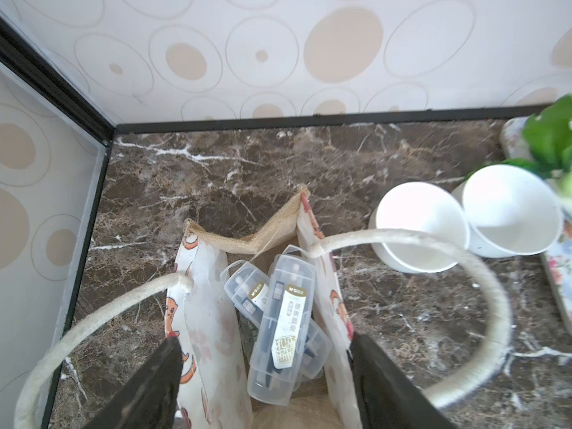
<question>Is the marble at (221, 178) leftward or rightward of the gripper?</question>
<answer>Left, judging by the image.</answer>
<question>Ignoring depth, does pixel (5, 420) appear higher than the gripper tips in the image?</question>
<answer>No.</answer>
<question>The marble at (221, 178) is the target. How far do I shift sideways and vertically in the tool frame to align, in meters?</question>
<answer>Shift 0.072 m left and 0.046 m down.</answer>
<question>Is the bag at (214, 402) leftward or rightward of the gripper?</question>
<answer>Left, judging by the image.</answer>
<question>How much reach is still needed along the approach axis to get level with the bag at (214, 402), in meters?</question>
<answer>0.060 m.</answer>
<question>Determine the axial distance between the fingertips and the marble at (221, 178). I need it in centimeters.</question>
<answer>That'd be 31.9 cm.</answer>
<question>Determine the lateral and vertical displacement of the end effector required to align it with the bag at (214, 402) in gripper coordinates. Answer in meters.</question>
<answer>It's 0.046 m left and 0.153 m down in the gripper's frame.</answer>
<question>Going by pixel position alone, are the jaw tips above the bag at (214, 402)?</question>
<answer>Yes.</answer>
